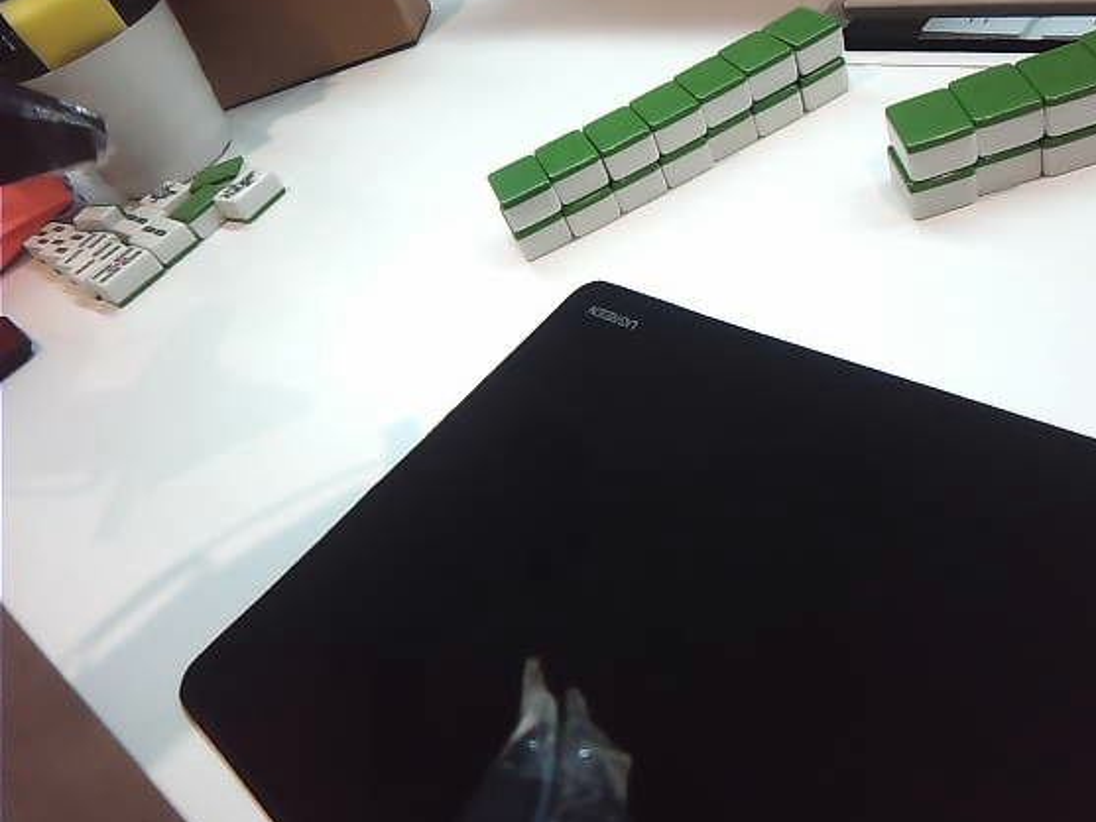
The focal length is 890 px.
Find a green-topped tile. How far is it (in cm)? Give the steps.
Pixel: (522, 177)
Edges: (496, 192), (542, 169)
Size in the image = sqrt((542 - 496)^2 + (192 - 169)^2) = 51 px
Physical size: about 3.0 cm
Depth = focal length * physical size / size in the image = 890 * 3.0 / 51 = 52.4 cm
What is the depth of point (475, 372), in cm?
48.9
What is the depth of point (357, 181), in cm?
71.2
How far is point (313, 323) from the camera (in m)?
0.58
